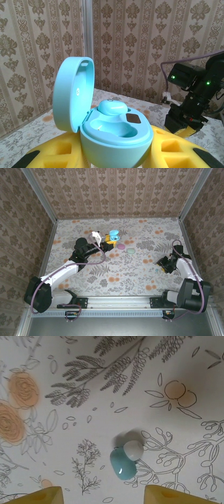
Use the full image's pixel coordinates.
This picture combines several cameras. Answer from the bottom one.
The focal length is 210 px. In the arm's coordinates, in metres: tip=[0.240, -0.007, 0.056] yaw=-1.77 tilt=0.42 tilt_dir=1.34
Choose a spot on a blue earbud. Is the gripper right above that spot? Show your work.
Blue earbud: at (122, 463)
Spot straight below the gripper: (129, 450)
Gap right in the image ≈ -0.003 m
Gap up in the image ≈ -0.009 m
Image right, in the arm's axes = (cos(yaw), sin(yaw)) = (cos(-1.77), sin(-1.77)) = (-0.198, -0.980)
Image up, in the arm's axes = (-sin(yaw), cos(yaw)) = (0.980, -0.198)
Move = gap right * image right + gap up * image up = -0.003 * (-0.198, -0.980) + (-0.009) * (0.980, -0.198) = (-0.008, 0.005) m
New position = tip + move = (0.240, -0.007) + (-0.008, 0.005) = (0.232, -0.002) m
Length of the move = sqrt((-0.008)^2 + 0.005^2) = 0.009 m
Lined up (within 0.02 m)? 0.009 < 0.02, so yes
